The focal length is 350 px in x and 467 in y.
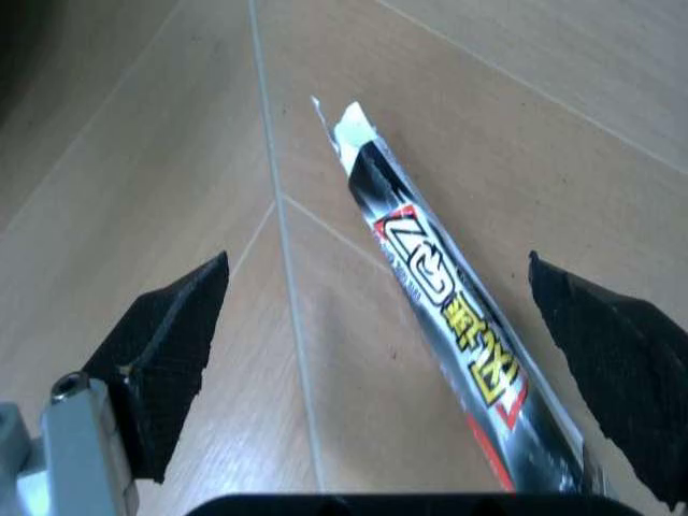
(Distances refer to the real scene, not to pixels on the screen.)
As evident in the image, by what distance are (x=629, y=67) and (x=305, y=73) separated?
232 millimetres

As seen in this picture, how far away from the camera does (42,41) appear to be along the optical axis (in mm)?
274

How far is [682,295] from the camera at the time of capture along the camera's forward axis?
20.2cm

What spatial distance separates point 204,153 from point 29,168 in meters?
0.125

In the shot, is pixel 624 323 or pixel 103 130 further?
pixel 103 130

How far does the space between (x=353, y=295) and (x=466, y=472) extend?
0.094 metres

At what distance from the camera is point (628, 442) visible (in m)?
0.082

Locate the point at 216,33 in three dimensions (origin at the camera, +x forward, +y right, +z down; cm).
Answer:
(27.4, -9.9, -13.6)

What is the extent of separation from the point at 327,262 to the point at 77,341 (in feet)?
0.510

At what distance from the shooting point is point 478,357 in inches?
6.46

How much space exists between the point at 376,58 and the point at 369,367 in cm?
16.9

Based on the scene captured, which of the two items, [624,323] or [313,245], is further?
[313,245]

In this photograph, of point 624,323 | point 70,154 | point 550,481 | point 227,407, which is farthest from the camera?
point 70,154

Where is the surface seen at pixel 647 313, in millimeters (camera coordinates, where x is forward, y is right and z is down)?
(82, 73, 9)

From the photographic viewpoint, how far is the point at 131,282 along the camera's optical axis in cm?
21.9

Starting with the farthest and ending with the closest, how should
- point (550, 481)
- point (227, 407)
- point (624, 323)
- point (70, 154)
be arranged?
point (70, 154)
point (227, 407)
point (550, 481)
point (624, 323)

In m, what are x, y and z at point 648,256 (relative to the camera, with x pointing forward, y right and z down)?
(0.209, 0.186, -0.003)

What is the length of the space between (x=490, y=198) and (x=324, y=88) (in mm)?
130

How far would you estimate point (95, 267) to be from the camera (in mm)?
222

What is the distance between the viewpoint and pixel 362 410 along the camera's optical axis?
19.4 cm

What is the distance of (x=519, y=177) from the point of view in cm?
22.7

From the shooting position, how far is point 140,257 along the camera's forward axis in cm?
22.4

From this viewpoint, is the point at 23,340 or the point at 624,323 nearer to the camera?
the point at 624,323
